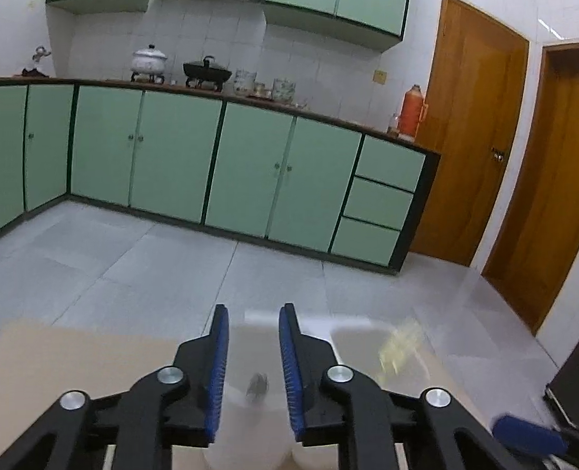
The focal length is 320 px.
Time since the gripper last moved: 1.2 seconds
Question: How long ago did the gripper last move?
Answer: 1.2 seconds ago

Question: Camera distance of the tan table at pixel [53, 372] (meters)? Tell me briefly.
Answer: That's 0.23 m.

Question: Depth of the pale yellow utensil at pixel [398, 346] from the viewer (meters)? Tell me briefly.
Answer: 0.24 m, roughly.

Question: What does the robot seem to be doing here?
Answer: It seems to be reaching toward a white container on the table, perhaps to put something in or take something out.

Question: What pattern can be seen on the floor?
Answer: The grey floor is divided by thin lines into large tiles.

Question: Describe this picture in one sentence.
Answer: A dark gripper points at a blurry white container on a tan table, with pale green kitchen cabinets and wooden doors in the background.

